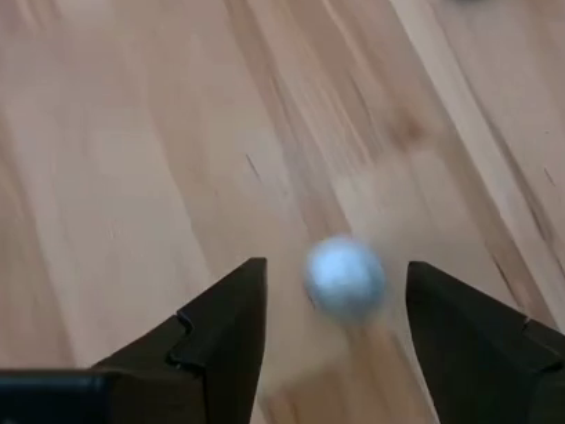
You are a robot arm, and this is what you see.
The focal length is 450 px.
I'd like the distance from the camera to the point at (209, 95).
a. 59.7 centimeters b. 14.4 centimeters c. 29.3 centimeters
b
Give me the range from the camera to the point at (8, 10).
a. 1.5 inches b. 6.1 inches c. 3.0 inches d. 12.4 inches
b
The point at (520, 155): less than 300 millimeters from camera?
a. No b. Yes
b
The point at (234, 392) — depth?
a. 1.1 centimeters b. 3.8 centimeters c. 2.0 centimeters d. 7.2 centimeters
d
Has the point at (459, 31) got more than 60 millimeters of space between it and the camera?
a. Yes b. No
a
